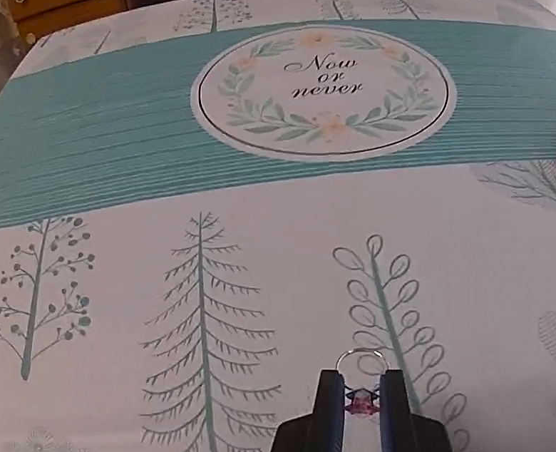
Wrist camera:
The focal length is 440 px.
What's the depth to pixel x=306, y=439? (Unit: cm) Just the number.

8.4

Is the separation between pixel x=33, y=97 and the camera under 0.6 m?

Yes

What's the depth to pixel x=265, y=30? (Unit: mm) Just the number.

385

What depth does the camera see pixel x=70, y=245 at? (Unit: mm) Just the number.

232

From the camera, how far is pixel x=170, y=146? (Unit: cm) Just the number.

27.8

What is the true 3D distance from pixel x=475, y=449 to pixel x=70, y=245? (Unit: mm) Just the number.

228

